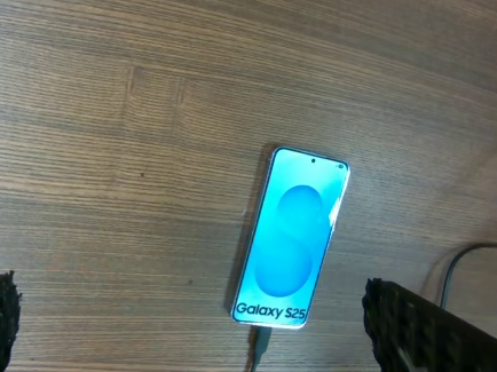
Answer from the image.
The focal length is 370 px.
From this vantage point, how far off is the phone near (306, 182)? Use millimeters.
295 mm

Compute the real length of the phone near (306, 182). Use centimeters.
14.7 cm

